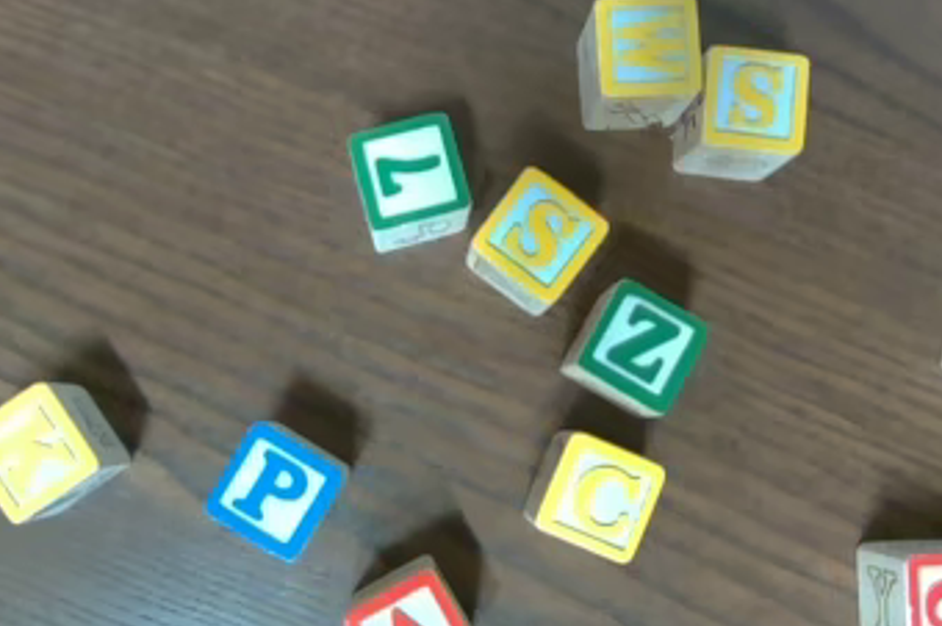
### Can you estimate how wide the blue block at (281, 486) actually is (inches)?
1.2 inches

